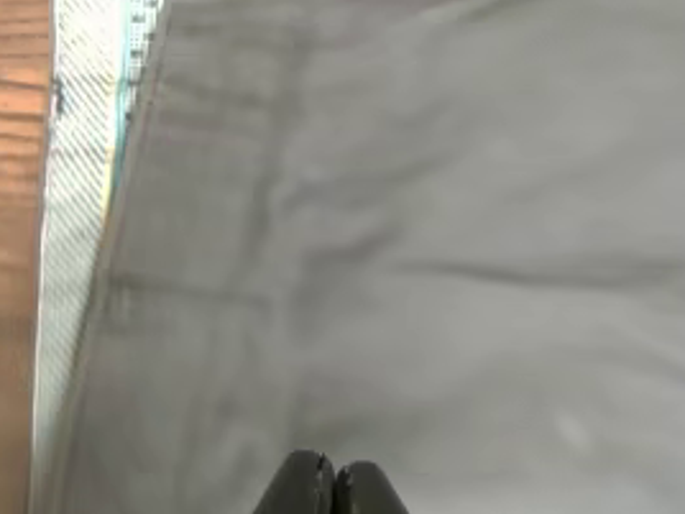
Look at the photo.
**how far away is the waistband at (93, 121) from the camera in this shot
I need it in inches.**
9.5 in

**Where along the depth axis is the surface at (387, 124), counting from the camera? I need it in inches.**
10.0 in

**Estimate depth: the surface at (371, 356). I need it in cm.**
26.1 cm

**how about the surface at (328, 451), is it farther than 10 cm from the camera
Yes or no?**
Yes

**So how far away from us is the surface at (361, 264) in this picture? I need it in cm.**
25.7 cm

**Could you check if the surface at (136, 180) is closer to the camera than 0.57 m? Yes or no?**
Yes

